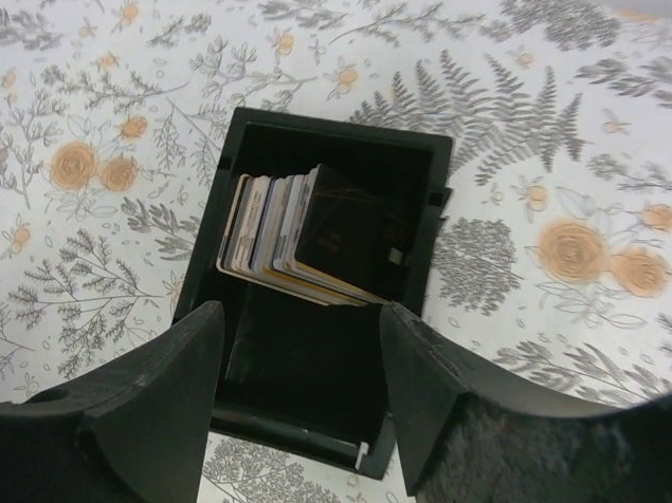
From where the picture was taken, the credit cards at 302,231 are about twenty-three centimetres away.
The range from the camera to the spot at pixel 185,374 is ten centimetres.
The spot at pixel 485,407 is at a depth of seven centimetres.
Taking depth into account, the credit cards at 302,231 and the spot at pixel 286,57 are eighteen centimetres apart.
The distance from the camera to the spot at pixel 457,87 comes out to thirty-three centimetres.
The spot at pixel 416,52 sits thirty-four centimetres from the camera.
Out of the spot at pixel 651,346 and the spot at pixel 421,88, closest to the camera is the spot at pixel 651,346.
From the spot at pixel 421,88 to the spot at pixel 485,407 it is thirty centimetres.
